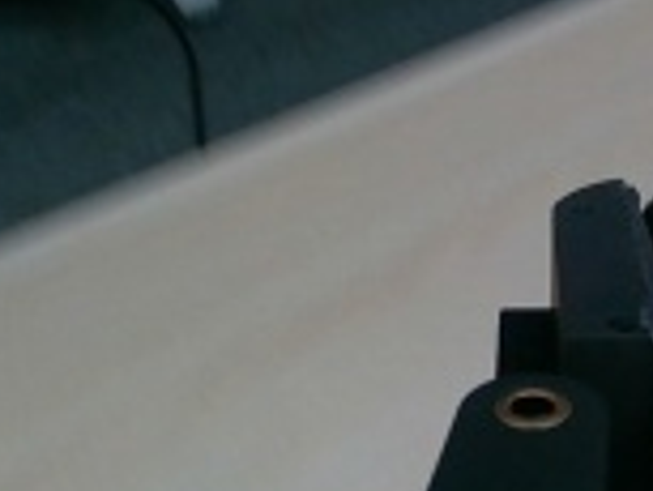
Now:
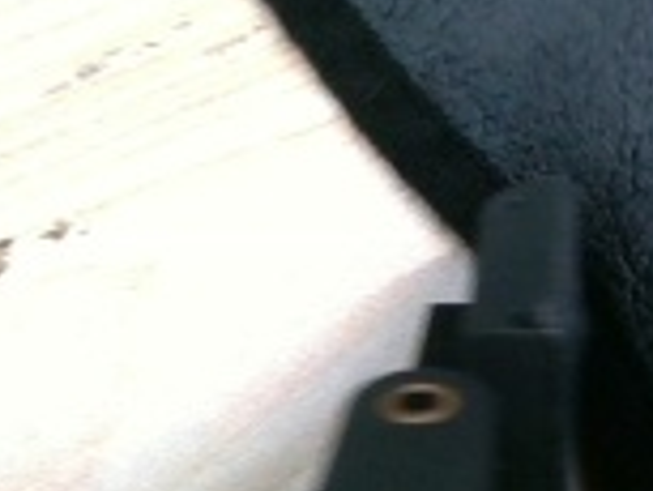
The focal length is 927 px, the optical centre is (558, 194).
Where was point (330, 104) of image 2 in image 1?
out of view
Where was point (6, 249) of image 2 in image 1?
out of view
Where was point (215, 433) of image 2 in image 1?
out of view
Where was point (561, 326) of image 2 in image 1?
on the gripper
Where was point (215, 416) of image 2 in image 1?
out of view
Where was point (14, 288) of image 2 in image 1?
out of view
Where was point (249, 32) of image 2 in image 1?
out of view
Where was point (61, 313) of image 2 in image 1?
out of view
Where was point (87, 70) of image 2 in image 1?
out of view
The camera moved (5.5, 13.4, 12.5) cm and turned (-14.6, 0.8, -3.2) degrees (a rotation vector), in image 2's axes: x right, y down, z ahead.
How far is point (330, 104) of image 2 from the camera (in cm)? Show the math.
Same point in image 1: out of view, so can't triangulate
Depth ≈ 12.8 cm
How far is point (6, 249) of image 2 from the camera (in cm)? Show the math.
Same point in image 1: out of view, so can't triangulate
Depth ≈ 11.6 cm
